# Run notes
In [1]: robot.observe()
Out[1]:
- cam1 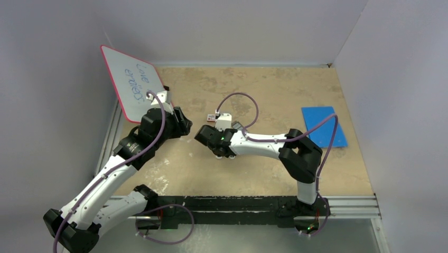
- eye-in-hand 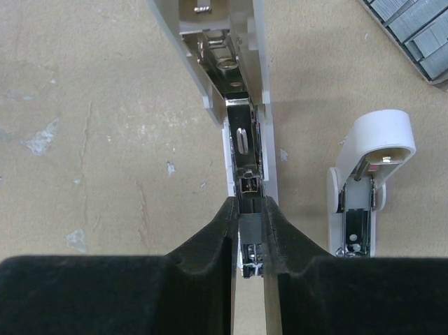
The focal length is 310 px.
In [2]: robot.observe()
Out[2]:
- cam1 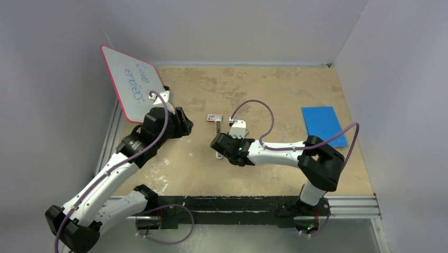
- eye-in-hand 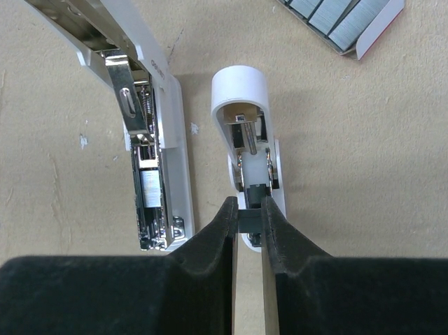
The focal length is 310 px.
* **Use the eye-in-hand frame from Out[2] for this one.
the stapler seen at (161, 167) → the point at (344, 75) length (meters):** 0.113
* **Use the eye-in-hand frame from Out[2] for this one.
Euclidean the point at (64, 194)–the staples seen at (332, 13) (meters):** 0.194
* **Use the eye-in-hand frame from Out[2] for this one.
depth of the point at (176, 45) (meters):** 0.181
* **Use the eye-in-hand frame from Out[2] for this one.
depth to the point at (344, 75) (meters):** 0.166
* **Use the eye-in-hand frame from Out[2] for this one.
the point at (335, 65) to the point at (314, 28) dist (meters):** 0.023
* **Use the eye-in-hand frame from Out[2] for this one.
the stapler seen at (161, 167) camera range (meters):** 0.162
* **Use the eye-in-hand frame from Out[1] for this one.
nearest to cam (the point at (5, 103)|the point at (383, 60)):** point at (383, 60)
